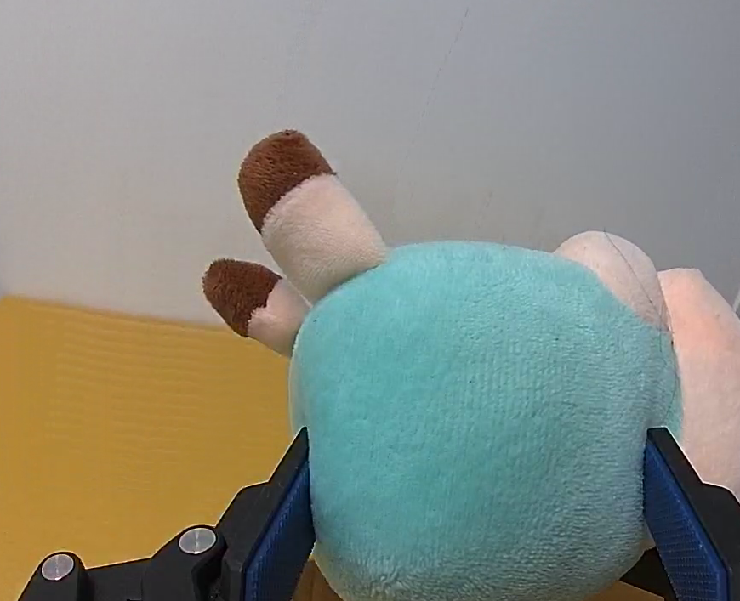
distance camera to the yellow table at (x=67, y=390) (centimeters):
52.8
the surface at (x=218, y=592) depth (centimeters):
7.4
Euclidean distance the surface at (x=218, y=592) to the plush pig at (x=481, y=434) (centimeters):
5.6
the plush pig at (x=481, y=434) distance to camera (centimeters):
9.4
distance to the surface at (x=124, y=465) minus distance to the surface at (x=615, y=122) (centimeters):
-23.5
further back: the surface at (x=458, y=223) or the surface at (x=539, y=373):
surface at (x=458, y=223)
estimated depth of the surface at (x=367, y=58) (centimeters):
63.0
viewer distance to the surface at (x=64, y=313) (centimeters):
65.4
